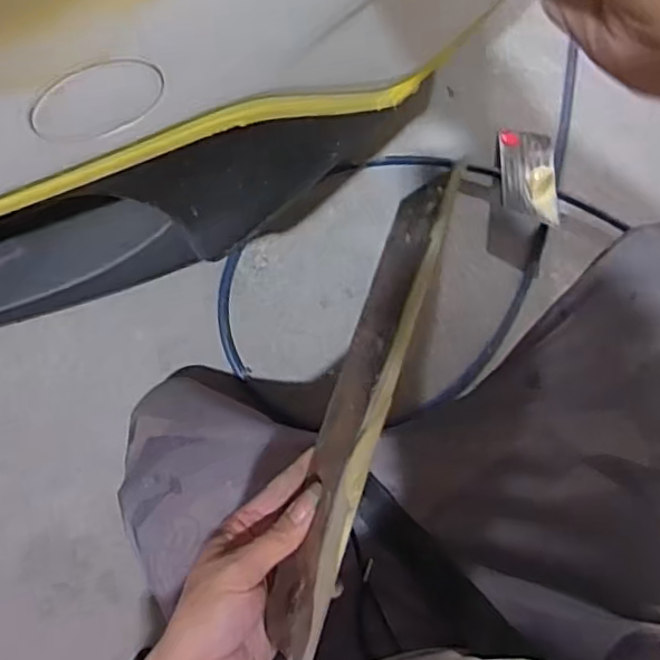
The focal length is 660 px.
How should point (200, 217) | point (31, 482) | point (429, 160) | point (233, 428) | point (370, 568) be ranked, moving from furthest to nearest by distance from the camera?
1. point (429, 160)
2. point (31, 482)
3. point (233, 428)
4. point (370, 568)
5. point (200, 217)

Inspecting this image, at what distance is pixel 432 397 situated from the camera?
833 mm

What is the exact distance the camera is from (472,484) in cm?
52.9

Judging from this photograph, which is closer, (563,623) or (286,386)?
(563,623)

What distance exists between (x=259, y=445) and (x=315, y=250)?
0.318m

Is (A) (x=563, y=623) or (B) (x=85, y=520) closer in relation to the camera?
(A) (x=563, y=623)

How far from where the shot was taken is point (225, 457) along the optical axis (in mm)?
630

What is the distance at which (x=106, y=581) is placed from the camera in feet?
2.609

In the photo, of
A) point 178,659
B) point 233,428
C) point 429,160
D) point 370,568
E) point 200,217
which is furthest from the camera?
point 429,160

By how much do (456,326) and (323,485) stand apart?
0.488 metres

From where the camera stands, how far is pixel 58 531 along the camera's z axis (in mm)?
787

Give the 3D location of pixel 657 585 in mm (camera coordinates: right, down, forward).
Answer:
(232, 181, 472)

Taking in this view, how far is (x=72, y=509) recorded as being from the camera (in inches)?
31.25

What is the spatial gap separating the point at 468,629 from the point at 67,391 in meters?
0.536

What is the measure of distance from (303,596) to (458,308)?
0.547 metres

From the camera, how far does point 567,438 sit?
1.625 ft

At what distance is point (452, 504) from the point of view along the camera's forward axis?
534mm

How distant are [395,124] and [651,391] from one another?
0.529 meters

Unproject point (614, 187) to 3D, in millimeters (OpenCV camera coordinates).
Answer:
(400, -201, 929)

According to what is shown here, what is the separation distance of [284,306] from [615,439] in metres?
0.472

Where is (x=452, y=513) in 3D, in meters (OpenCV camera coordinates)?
(0.098, 0.147, 0.533)

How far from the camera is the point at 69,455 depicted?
798mm
